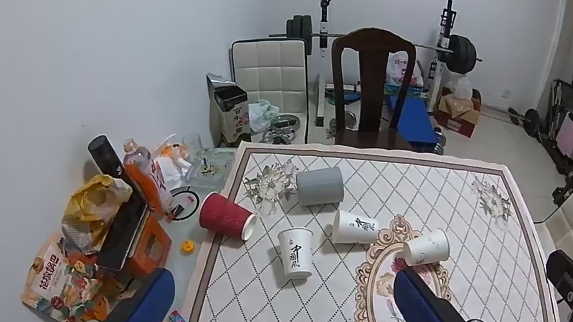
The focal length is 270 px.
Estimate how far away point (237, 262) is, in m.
0.574
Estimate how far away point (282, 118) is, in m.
1.432
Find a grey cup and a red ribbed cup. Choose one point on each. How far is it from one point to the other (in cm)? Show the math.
Grey cup: at (320, 186), depth: about 60.8 cm
Red ribbed cup: at (226, 217), depth: about 57.2 cm
Offset in the image plane: about 21.9 cm
Depth offset = 60.8 - 57.2 = 3.6 cm
Total distance = sqrt(offset in the image plane^2 + depth offset^2) = sqrt(21.9^2 + 3.6^2) = 22.2 cm
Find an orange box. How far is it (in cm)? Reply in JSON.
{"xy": [148, 249], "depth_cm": 51.2}
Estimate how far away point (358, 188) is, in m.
0.688
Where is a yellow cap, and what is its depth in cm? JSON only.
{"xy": [188, 246], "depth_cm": 60.1}
